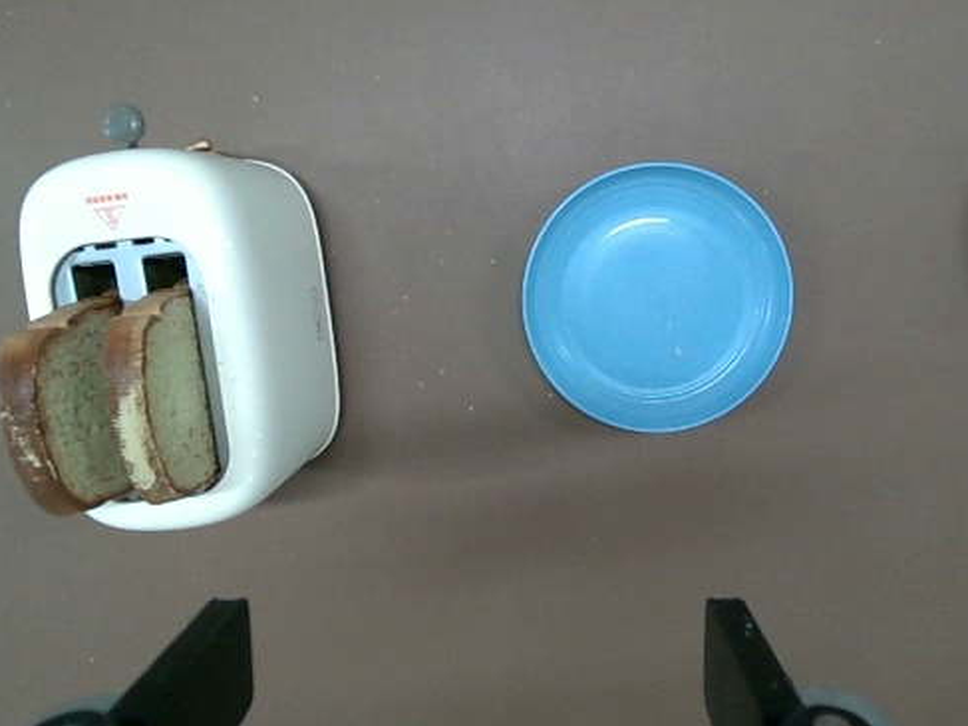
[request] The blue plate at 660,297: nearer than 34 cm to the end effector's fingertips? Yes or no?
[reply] No
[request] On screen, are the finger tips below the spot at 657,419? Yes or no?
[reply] Yes
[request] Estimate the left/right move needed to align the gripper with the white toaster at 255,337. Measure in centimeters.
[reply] 14.9 cm left
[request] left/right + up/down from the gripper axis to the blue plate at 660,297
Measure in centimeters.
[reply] 10.9 cm right; 4.5 cm up
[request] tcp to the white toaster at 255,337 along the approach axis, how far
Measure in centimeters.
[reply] Roughly 28.7 cm
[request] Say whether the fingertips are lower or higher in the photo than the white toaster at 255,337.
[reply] Lower
